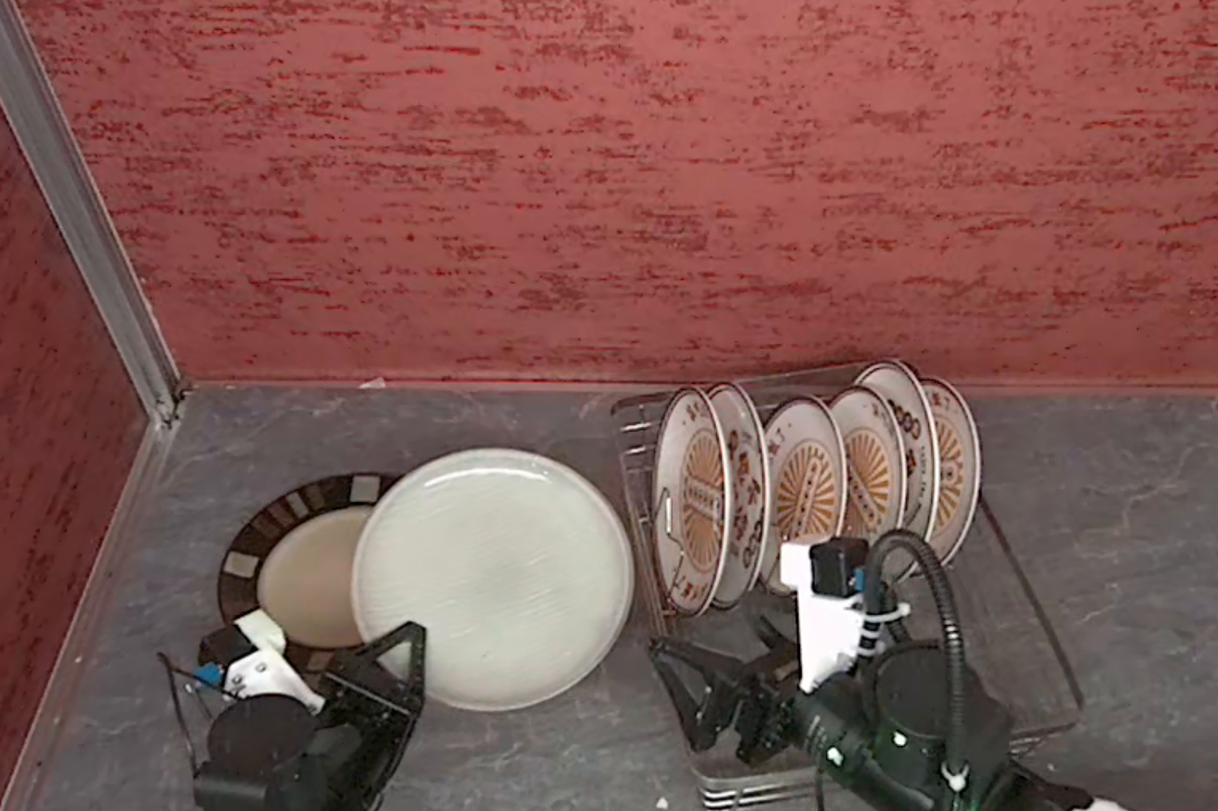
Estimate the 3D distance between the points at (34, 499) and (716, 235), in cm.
67.4
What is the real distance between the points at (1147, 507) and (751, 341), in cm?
43.8
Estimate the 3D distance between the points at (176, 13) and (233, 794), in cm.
67.9
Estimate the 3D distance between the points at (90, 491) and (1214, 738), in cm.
107.6
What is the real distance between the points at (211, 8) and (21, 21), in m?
0.164
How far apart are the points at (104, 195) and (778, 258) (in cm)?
65.1
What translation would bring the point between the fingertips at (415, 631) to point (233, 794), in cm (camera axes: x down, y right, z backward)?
6.0, -4.8, 22.6
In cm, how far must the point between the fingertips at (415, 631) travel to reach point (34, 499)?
44.3
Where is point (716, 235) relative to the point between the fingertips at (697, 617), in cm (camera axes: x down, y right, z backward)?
-33.8, 2.8, -33.6
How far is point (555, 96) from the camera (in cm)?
100.6
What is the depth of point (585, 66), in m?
0.986
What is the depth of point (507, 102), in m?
1.011
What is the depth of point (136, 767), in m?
0.960
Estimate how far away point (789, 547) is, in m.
0.703
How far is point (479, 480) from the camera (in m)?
0.886
